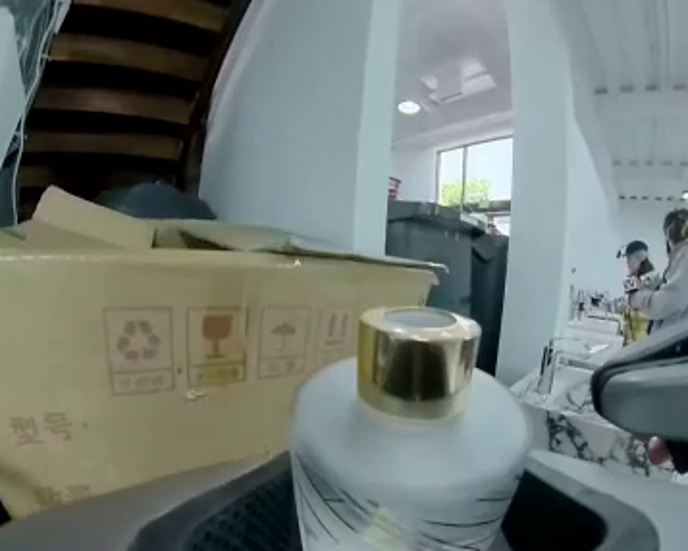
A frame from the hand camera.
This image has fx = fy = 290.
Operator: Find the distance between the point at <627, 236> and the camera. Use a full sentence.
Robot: The camera depth at the point at <627, 236> is 391.0 cm.
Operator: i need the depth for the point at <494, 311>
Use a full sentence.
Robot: The z-distance from the camera to the point at <494, 311> is 131.8 cm.
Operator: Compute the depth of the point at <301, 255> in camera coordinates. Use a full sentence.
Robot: The z-distance from the camera to the point at <301, 255> is 26.6 cm.
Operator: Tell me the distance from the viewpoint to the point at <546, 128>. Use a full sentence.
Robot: Looking through the camera, the point at <546, 128> is about 98.8 cm away.
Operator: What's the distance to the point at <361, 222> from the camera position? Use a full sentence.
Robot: The photo places the point at <361, 222> at a depth of 62.0 cm.
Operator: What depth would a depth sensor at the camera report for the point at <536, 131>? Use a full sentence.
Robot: The camera's distance to the point at <536, 131> comes out to 102.4 cm.
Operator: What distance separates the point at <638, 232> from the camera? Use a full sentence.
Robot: The point at <638, 232> lies at roughly 374.1 cm from the camera.
